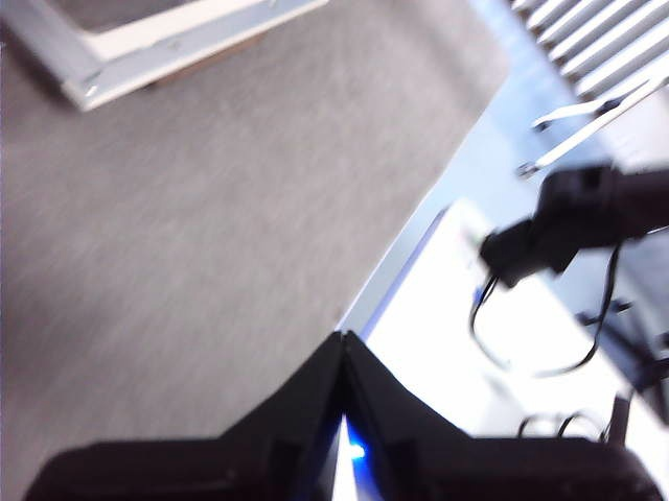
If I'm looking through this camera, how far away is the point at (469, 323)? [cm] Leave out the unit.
49
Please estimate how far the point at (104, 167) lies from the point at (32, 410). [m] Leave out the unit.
0.16
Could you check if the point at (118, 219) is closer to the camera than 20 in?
yes
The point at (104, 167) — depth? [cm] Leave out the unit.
33
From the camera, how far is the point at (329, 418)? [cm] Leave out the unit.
10
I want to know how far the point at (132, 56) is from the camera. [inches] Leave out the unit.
13
